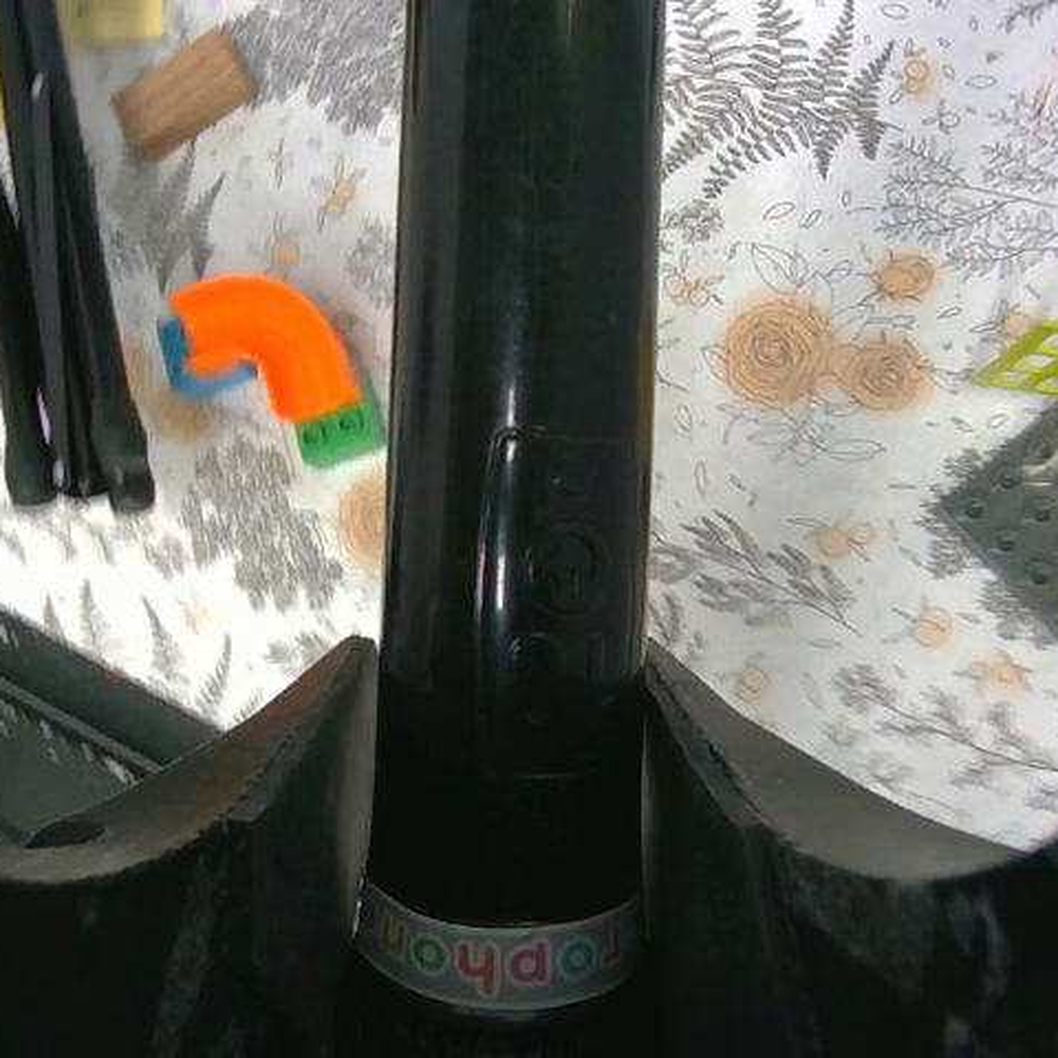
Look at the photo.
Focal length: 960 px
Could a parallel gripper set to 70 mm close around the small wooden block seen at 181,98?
Yes.
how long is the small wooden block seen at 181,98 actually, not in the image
I'd say 60 mm.
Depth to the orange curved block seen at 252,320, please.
Around 378 mm.
